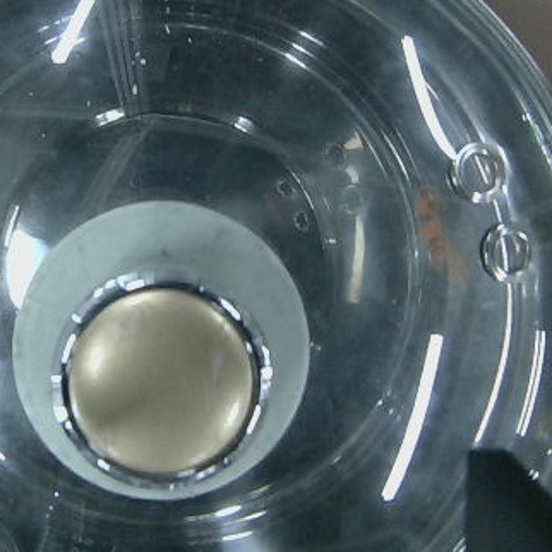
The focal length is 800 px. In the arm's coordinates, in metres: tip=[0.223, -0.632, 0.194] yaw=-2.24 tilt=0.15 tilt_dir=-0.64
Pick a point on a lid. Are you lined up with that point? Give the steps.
Lid: at (168, 204)
Where the gripper would land: (217, 468)
Offset right in the image ≈ -0.009 m
Offset up in the image ≈ 0.054 m
Image right, in the arm's axes = (cos(yaw), sin(yaw)) = (cos(-2.24), sin(-2.24)) = (-0.620, -0.784)
Image up, in the arm's axes = (-sin(yaw), cos(yaw)) = (0.784, -0.620)
Move = offset right × image right + offset up × image up = -0.009 × (-0.620, -0.784) + 0.054 × (0.784, -0.620) = (0.048, -0.026) m
New position = tip + move = (0.223, -0.632) + (0.048, -0.026) = (0.271, -0.658) m
Length of the move = √(0.048² + (-0.026)²) = 0.055 m
Lined up (within 0.02 m)? 0.055 ≥ 0.02, so no
